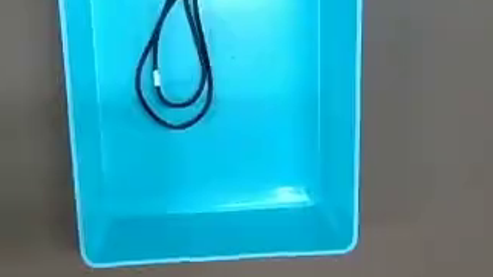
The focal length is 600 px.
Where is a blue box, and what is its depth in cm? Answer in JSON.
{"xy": [261, 181], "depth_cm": 60.4}
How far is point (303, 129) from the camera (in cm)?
59.4
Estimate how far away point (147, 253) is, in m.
0.534
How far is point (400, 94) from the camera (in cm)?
59.4
